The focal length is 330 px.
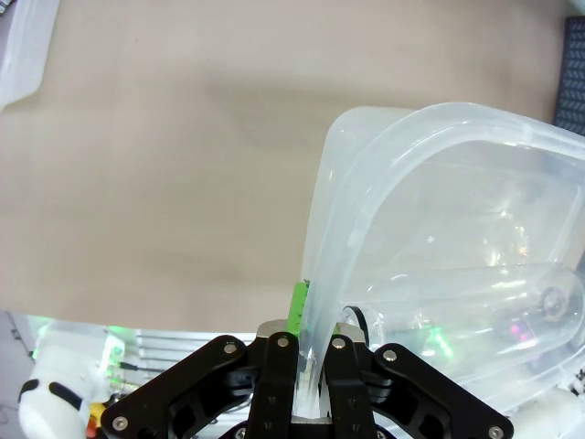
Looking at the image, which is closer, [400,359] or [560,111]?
[400,359]

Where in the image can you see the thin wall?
(366, 183)

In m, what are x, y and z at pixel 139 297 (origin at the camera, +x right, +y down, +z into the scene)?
(-0.185, 0.089, 0.366)

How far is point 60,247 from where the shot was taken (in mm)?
321

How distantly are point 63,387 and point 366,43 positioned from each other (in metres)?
0.596

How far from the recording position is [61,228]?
0.313 m

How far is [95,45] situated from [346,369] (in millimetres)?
343

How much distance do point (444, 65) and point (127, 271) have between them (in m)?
0.440

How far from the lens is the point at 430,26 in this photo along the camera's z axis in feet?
1.006

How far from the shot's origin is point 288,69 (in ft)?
0.993

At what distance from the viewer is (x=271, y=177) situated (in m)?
0.342

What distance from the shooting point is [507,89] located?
0.354 m

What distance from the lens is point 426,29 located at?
0.308 metres

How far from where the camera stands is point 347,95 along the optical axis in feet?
1.062

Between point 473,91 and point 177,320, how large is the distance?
18.49 inches

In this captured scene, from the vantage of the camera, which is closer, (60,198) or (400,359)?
(400,359)

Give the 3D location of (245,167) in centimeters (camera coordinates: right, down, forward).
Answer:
(-4.8, -5.8, 33.3)

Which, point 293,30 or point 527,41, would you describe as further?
point 527,41
